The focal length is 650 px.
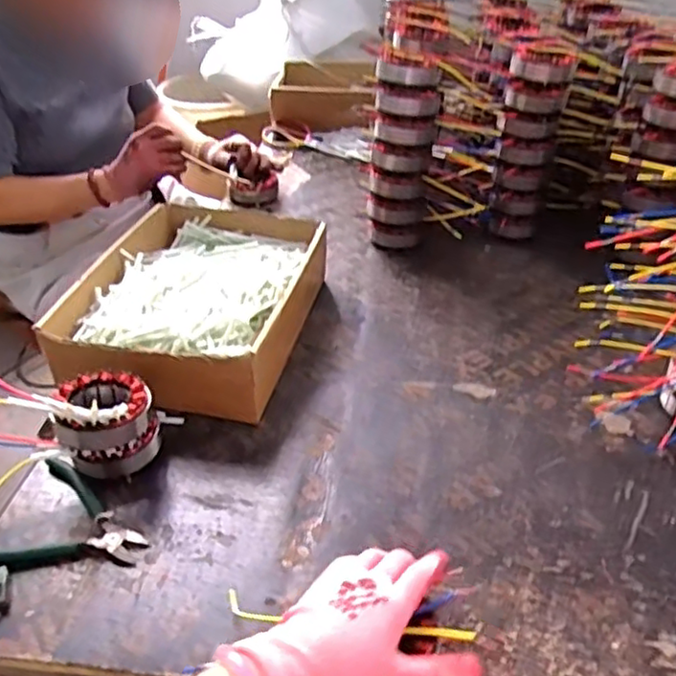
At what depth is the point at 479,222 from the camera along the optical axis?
1004 mm

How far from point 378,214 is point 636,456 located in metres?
0.494

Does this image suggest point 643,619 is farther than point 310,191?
No

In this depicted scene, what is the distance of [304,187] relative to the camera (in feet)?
3.835

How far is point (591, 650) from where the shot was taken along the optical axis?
0.490 meters

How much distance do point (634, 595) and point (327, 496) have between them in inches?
10.56

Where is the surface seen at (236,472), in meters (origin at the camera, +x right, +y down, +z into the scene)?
(-0.098, 0.131, 0.636)

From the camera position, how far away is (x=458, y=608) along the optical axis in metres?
0.514

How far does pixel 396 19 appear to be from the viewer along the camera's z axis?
1.013m

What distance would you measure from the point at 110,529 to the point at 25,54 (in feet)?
2.490

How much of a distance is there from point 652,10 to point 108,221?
3.263ft

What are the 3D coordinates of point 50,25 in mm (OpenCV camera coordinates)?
(-439, -477, 999)

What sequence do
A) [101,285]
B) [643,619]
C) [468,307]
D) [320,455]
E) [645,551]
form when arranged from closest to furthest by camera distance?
1. [643,619]
2. [645,551]
3. [320,455]
4. [101,285]
5. [468,307]

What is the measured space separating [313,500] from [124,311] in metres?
0.302

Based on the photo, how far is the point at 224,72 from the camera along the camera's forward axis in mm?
1560

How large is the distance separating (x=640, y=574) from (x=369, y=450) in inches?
10.27

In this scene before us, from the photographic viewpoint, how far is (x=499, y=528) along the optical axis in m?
0.578

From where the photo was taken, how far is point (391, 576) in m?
0.469

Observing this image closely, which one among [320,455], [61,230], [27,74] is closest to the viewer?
[320,455]

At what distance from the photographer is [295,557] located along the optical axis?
556 millimetres

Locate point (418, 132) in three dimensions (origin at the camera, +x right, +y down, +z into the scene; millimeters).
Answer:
(110, -279, 888)

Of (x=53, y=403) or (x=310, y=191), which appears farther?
(x=310, y=191)

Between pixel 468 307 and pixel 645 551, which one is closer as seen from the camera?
pixel 645 551
